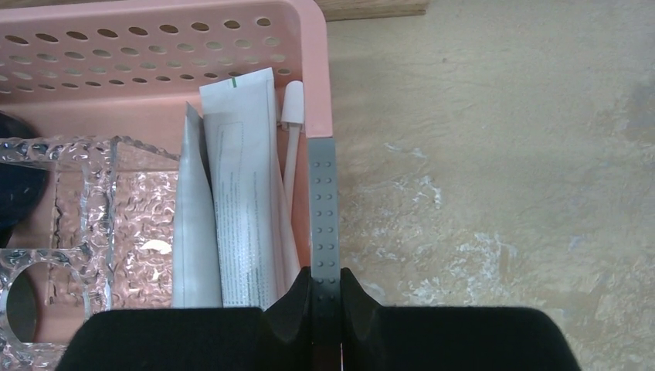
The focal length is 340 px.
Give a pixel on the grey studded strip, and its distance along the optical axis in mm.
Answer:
(324, 201), 117 mm

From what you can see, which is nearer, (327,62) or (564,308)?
(327,62)

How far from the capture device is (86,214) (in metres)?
0.19

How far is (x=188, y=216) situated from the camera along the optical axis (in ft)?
0.55

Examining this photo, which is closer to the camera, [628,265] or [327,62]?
[327,62]

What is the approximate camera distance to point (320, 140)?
4.81 inches

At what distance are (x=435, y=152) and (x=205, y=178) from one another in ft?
0.45

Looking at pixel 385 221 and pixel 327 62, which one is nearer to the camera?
pixel 327 62

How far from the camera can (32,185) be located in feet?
0.66

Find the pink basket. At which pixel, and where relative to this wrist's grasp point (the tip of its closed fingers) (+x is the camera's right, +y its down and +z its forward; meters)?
[154, 46], offset (-0.088, -0.108, 0.021)

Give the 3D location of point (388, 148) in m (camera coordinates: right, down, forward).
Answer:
(0.035, -0.026, 0.213)

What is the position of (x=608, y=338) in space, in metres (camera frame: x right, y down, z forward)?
(0.164, 0.089, 0.197)

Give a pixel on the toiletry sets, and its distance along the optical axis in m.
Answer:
(231, 193), 0.176 m

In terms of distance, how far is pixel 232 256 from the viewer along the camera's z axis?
171 millimetres

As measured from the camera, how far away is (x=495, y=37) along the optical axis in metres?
0.22

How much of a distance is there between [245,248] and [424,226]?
108 millimetres

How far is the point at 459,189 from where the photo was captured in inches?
8.23

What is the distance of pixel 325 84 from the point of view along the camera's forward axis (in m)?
0.13

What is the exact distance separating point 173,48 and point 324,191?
116 millimetres
